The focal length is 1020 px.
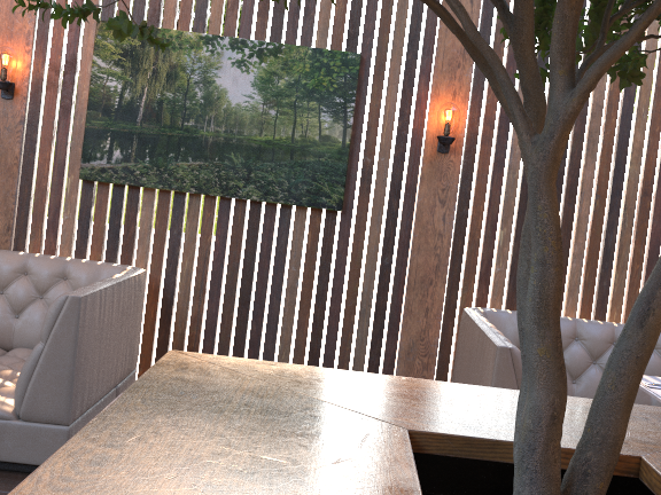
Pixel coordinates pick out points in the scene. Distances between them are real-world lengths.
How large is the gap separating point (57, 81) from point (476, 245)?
2826 millimetres

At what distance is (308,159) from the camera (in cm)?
635

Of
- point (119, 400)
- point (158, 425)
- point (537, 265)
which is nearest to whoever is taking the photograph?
point (537, 265)

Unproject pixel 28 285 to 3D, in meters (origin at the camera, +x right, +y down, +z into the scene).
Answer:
(-1.83, 0.23, 6.25)

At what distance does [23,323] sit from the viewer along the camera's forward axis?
6191 millimetres

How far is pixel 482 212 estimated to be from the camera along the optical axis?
6.41m

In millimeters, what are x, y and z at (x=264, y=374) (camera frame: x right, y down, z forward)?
(-169, 327, 2642)

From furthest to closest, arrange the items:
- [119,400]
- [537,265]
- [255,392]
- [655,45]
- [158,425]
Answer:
[655,45] → [255,392] → [119,400] → [158,425] → [537,265]

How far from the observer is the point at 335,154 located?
6.34 meters

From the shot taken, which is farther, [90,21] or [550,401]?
[90,21]

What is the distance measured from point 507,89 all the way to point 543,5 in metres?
0.95

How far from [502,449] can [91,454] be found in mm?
902

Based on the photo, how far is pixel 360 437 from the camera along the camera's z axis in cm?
209

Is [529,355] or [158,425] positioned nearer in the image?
[529,355]

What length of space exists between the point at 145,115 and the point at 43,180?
773 mm

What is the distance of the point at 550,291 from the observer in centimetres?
182

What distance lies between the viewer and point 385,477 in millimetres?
1818

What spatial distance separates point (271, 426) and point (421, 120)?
177 inches

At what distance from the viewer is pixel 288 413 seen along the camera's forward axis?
2.23m

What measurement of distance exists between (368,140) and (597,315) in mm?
1841

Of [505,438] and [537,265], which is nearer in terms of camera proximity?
[537,265]

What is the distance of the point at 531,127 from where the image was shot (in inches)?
71.1

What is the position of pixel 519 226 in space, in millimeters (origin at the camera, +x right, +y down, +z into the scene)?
(1202, -135, 6410)
